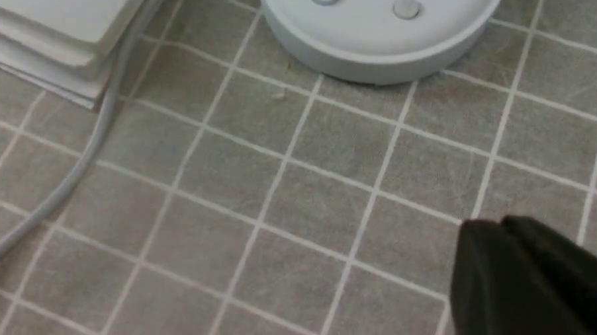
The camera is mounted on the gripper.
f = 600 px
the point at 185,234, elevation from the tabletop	0 mm
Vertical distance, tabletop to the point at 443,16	31 mm
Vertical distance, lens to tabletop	299 mm
